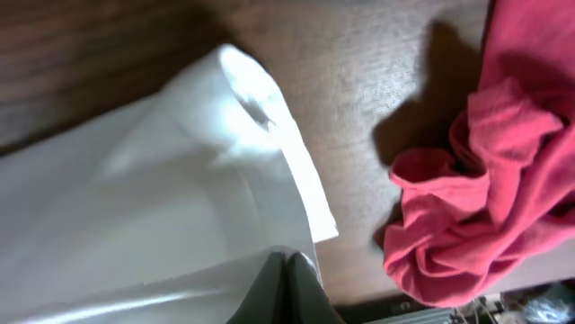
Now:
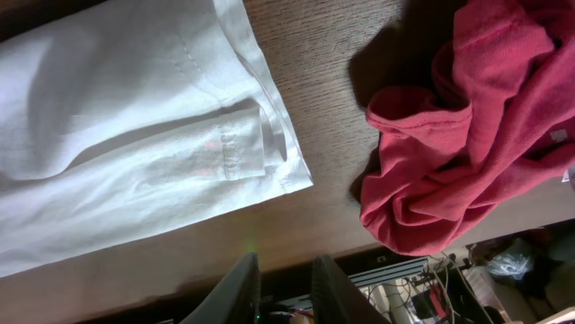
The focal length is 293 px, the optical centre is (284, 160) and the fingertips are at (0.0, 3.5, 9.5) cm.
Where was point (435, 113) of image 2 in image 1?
[454, 179]
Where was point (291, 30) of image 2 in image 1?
[322, 105]
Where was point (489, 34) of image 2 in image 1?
[500, 117]
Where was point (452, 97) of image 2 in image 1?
[470, 163]
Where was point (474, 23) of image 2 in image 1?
[486, 106]
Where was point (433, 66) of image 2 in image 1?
[450, 133]
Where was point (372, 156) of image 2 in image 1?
[394, 208]
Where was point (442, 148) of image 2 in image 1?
[463, 205]
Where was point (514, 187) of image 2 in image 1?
[539, 242]
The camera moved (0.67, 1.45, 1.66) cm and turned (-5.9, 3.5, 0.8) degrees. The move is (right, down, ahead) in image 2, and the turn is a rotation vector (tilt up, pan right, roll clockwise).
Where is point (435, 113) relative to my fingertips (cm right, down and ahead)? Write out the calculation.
Match in image 1: (454, 179)
Lens distortion: small
With the camera's turn undone = (454, 179) rotated by (5.9, -3.5, -0.8) degrees = (431, 146)
Parallax in y = 146 − 113 = 33 px
Pixels from centre = 146 − 160 = -14 px
Depth = (focal length × move down − pixels from centre × move ahead) / parallax = (293 × 1.45 − (-14) × 1.66) / 33 = (424.85 − (-23.24)) / 33 = 448.09 / 33 = 13.6 cm
Right of the camera = (x − centre x) × depth / focal length = (435 − 284) × 13.6 / 293 = 7.0 cm
Down from the camera = (y − centre y) × depth / focal length = (113 − 160) × 13.6 / 293 = -2.2 cm
From the fingertips = (right, down, depth) − fingertips = (7.0, -2.2, 13.6) − (0.0, 3.5, 9.5) = (7.0, -5.7, 4.1) cm
Between the fingers? no
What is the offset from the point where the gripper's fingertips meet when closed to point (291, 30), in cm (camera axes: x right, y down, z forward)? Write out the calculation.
Match in image 1: (322, 105)
Lens distortion: small
With the camera's turn undone = (322, 105) rotated by (5.9, -3.5, -0.8) degrees = (304, 73)
Parallax in y = 73 − 30 = 43 px
Pixels from centre = 73 − 160 = -87 px
Depth = (focal length × move down − pixels from centre × move ahead) / parallax = (293 × 1.45 − (-87) × 1.66) / 43 = (424.85 − (-144.42)) / 43 = 569.27 / 43 = 13.2 cm
Right of the camera = (x − centre x) × depth / focal length = (291 − 284) × 13.2 / 293 = 0.3 cm
Down from the camera = (y − centre y) × depth / focal length = (30 − 160) × 13.2 / 293 = -5.9 cm
From the fingertips = (right, down, depth) − fingertips = (0.3, -5.9, 13.2) − (0.0, 3.5, 9.5) = (0.3, -9.4, 3.7) cm
Between the fingers? no
